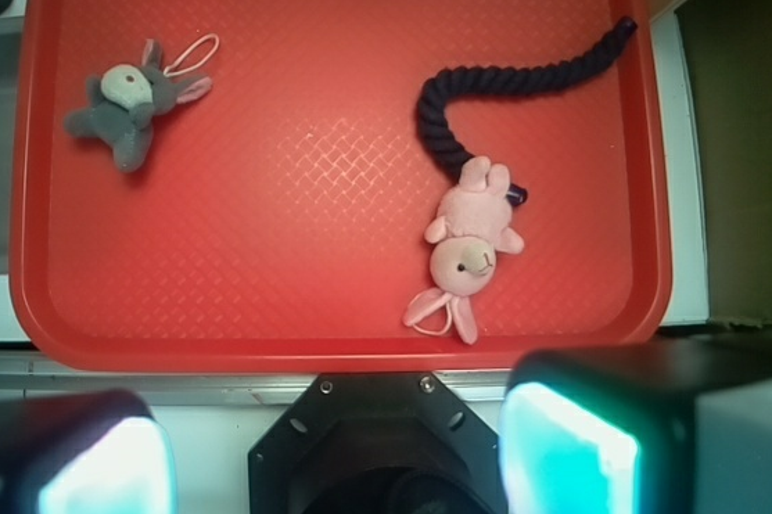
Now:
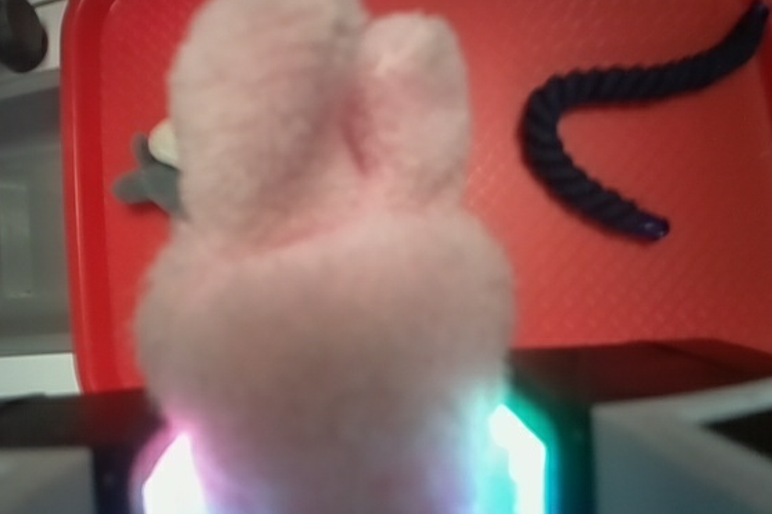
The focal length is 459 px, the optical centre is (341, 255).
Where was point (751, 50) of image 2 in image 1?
[607, 62]
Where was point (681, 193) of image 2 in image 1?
[539, 171]
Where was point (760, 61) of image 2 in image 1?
[619, 70]
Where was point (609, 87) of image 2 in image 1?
[486, 81]
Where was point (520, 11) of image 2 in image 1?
[424, 15]
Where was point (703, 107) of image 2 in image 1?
[563, 105]
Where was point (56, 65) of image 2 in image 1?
[19, 14]
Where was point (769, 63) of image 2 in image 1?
[629, 72]
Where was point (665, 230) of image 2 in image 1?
[524, 200]
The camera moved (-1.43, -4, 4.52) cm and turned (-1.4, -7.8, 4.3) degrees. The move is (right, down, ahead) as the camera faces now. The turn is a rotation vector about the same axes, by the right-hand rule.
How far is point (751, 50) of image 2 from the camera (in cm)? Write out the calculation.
Match in image 1: (607, 62)
Lens distortion: too large to triangulate
Depth ≈ 21.6 cm
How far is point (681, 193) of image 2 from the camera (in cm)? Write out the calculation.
Match in image 1: (539, 171)
Lens distortion: too large to triangulate
Depth ≈ 22.8 cm
